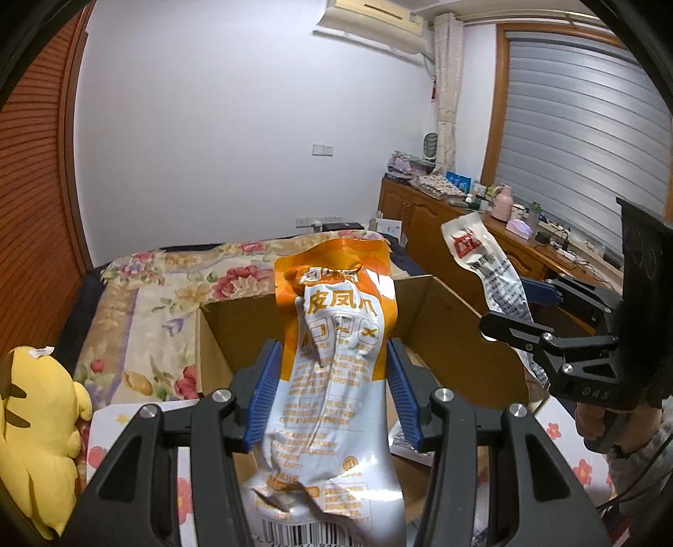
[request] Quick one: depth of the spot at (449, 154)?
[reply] 1741mm
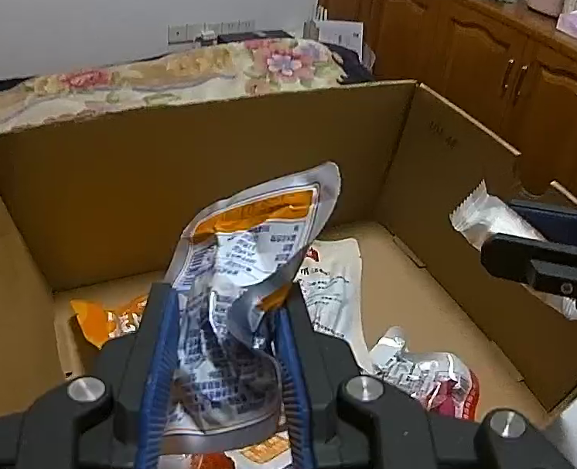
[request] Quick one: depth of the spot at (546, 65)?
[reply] 1226mm
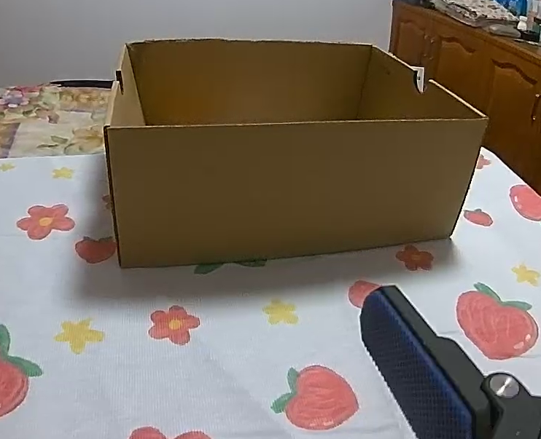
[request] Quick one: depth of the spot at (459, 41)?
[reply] 1767mm
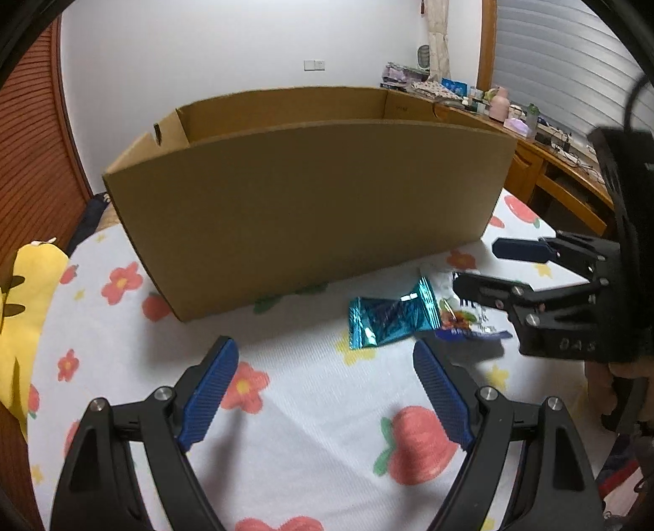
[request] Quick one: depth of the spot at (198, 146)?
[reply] 95mm
